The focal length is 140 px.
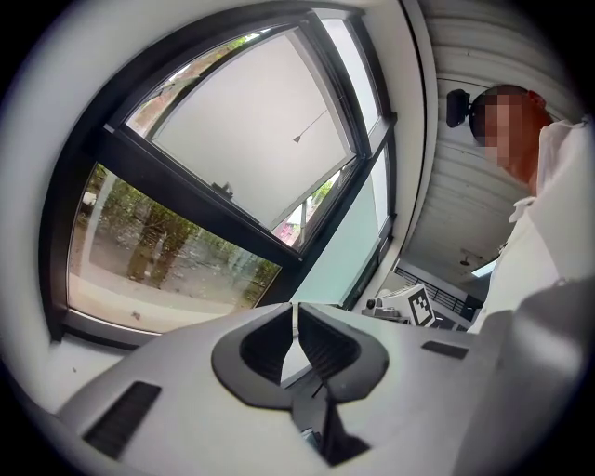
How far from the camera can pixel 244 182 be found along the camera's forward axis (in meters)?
0.672

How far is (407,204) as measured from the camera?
1.810 meters

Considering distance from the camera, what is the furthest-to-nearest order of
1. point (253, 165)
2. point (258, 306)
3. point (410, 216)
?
point (410, 216) > point (258, 306) > point (253, 165)

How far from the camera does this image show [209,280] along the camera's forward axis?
2.061ft

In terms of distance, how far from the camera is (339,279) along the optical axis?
1.602m

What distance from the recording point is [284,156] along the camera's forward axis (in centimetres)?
67.9

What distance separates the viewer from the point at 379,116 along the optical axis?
924mm

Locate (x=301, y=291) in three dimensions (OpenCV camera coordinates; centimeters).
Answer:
(5.0, 44.4, 109.0)

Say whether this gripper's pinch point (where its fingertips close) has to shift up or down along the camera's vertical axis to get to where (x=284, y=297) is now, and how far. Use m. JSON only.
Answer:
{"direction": "down", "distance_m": 0.267}

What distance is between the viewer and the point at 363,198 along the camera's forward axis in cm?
119.6

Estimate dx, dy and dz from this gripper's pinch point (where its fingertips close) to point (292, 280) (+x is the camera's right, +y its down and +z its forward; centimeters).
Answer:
(-2.4, 17.6, 60.6)

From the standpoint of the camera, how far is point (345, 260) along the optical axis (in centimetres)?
150.0

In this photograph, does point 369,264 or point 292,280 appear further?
point 369,264

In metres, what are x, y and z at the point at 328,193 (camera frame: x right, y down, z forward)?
(0.198, -0.257, 0.806)

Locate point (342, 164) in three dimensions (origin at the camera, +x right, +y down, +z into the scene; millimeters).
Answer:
(308, -476, 832)

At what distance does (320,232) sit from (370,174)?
84.2cm

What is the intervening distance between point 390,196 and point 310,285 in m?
1.790

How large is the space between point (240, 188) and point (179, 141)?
35.7cm

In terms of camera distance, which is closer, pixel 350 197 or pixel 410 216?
pixel 350 197

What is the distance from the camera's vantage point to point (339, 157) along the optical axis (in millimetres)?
832

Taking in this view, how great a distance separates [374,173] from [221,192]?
133.1 cm

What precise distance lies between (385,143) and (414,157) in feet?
2.208

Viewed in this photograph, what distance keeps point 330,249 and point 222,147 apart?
1018 millimetres

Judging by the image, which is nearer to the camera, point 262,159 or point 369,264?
point 262,159

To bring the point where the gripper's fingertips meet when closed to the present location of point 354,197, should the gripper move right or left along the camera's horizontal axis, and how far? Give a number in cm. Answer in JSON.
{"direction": "right", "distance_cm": 35.6}

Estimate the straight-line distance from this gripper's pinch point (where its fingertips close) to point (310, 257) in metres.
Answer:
0.625

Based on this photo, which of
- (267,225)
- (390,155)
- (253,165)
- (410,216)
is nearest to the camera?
(253,165)
